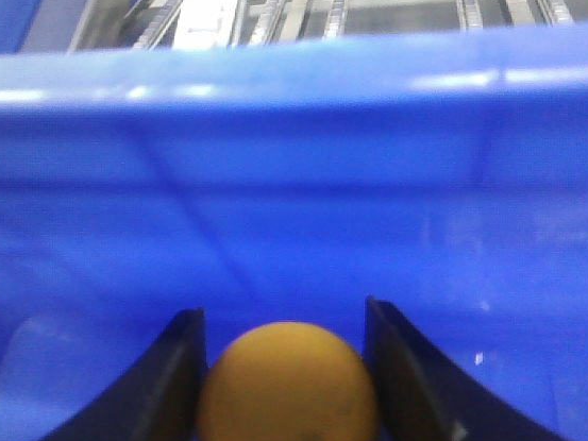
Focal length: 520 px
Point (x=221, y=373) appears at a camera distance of 100 mm.
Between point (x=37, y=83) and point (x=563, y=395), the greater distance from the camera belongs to point (x=563, y=395).
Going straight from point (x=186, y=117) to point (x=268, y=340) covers 46 mm.
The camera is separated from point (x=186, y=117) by 96 mm.
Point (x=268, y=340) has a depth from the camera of 103 mm.
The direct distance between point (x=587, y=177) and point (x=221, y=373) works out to 79 mm.
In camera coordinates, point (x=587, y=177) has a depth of 101 mm.
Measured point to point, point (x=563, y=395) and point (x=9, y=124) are 203 mm apart.
